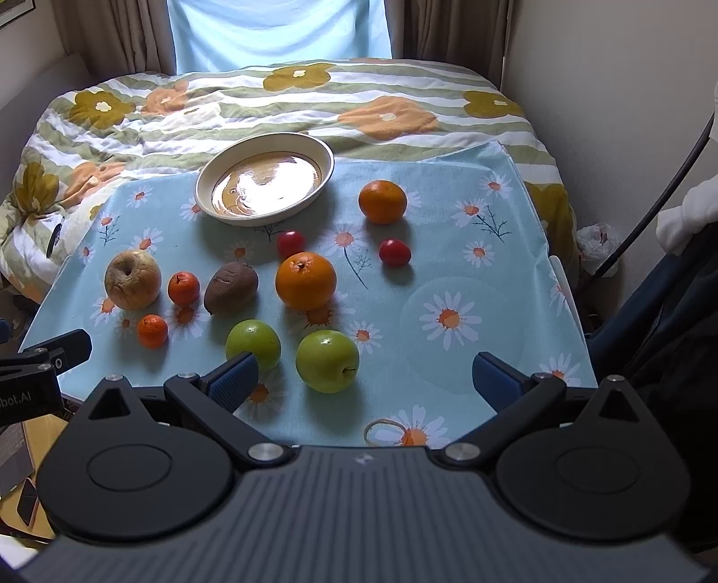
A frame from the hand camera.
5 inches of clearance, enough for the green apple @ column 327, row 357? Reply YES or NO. YES
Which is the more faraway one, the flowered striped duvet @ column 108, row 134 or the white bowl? the flowered striped duvet
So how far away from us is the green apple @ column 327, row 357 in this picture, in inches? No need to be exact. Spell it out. ten inches
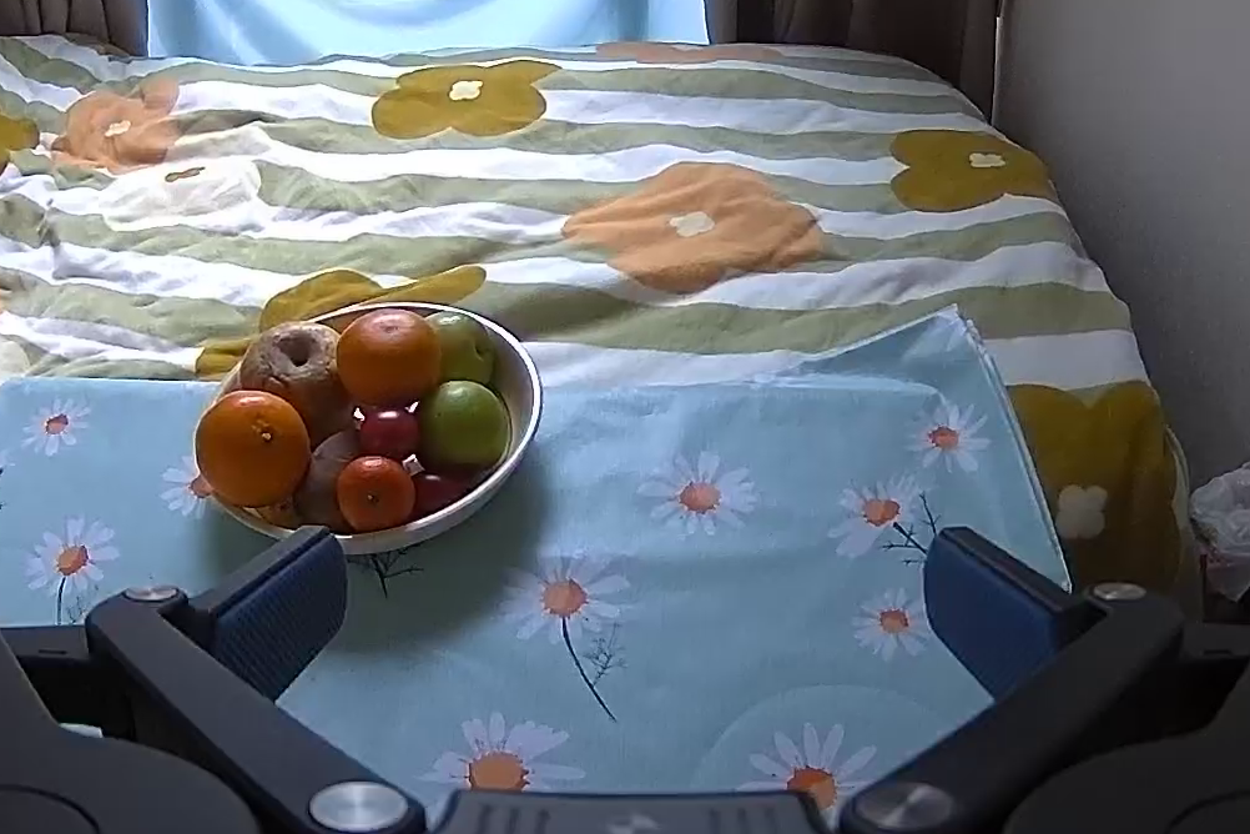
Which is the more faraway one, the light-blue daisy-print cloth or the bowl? the bowl
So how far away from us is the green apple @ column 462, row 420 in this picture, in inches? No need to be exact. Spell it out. nineteen inches
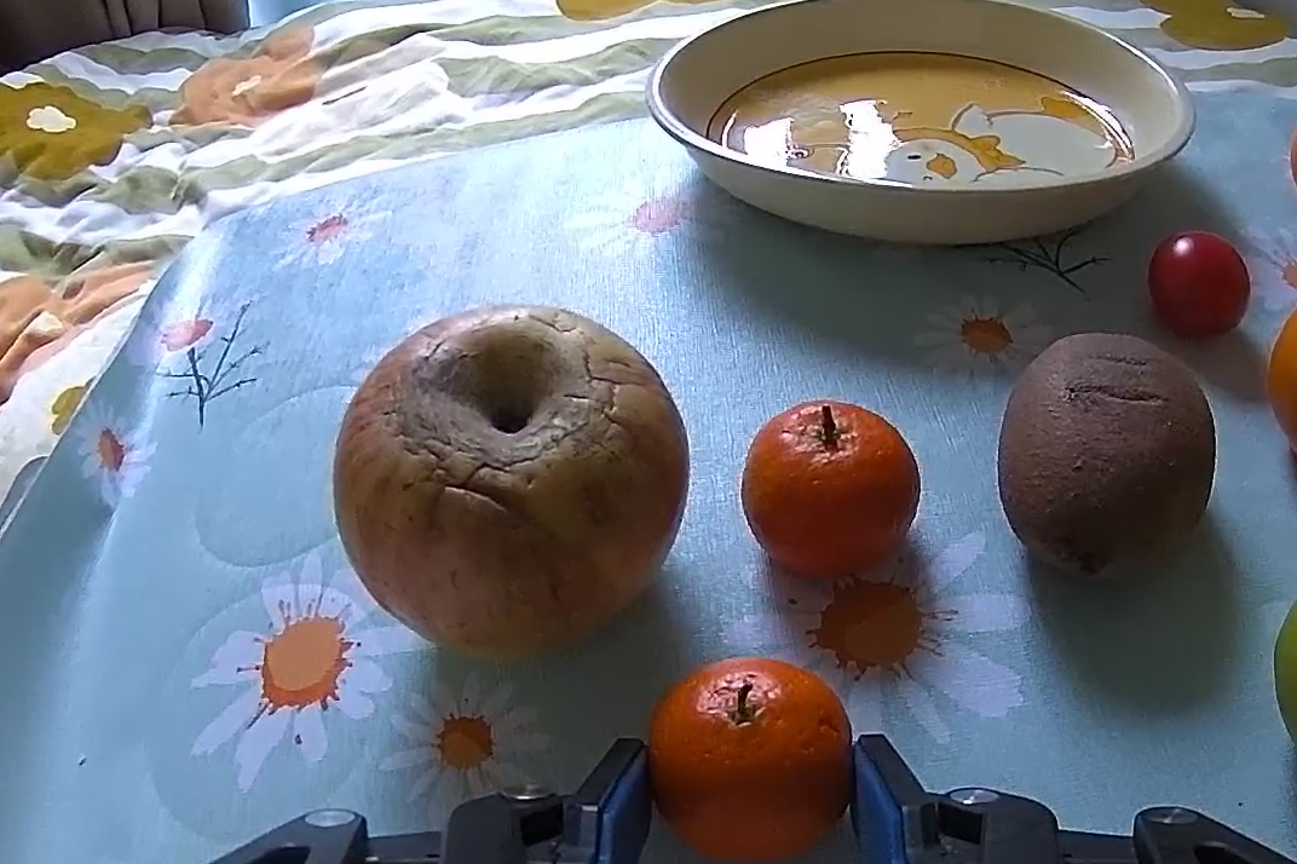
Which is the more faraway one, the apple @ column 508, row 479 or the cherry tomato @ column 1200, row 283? the cherry tomato
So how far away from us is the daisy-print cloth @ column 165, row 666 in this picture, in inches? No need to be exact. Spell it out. eight inches
